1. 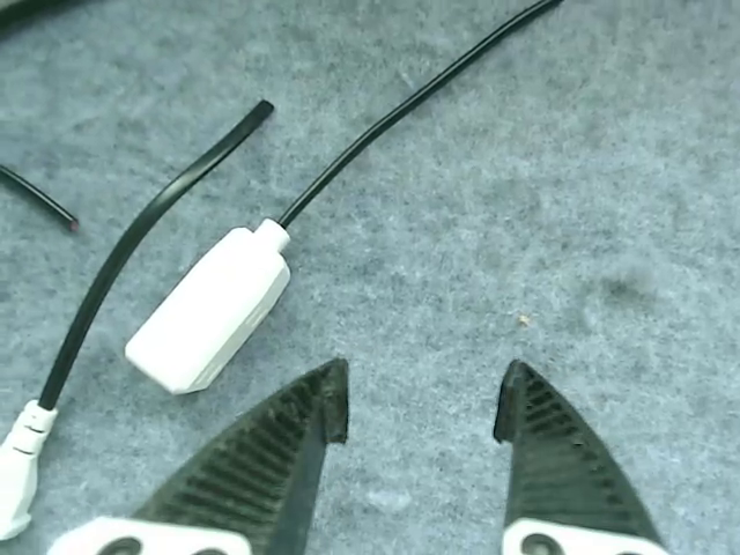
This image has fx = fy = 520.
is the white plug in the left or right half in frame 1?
left
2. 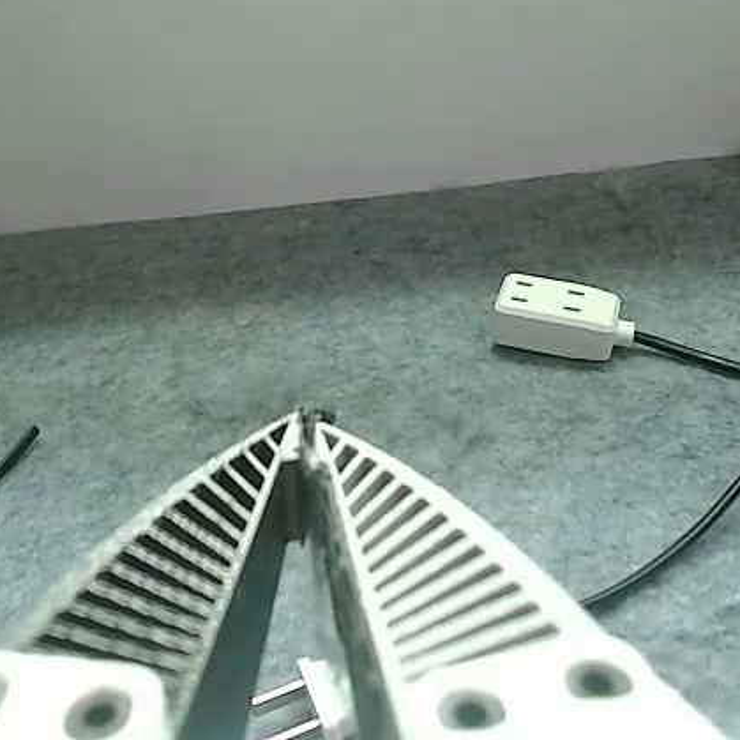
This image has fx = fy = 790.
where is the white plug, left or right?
right
